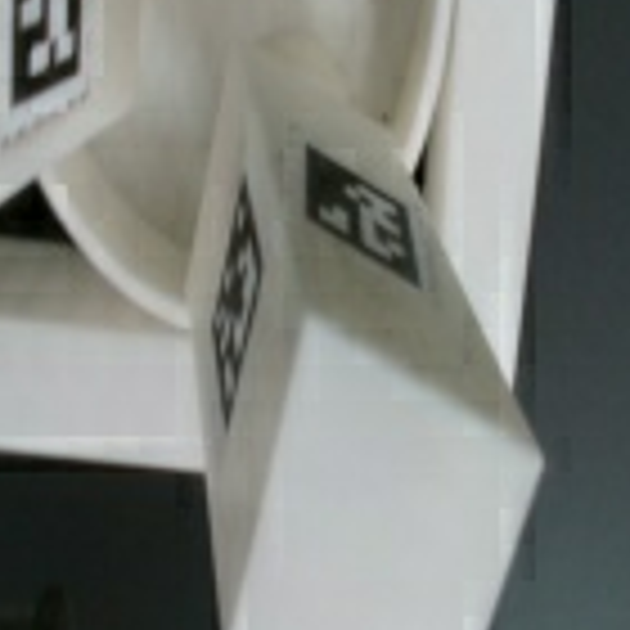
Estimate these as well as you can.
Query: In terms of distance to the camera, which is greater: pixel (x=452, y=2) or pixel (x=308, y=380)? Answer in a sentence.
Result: Measured from the camera, the farther of pixel (x=452, y=2) and pixel (x=308, y=380) is pixel (x=452, y=2).
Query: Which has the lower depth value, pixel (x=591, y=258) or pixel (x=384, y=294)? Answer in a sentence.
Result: Of pixel (x=591, y=258) and pixel (x=384, y=294), the camera is closer to pixel (x=384, y=294).
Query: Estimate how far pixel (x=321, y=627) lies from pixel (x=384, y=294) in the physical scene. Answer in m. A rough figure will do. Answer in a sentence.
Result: The Euclidean distance from pixel (x=384, y=294) to pixel (x=321, y=627) measures 0.03 metres.
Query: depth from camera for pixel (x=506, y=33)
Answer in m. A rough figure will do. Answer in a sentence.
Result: The camera is separated from pixel (x=506, y=33) by 0.15 metres.
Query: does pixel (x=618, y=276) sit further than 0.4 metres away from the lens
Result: no
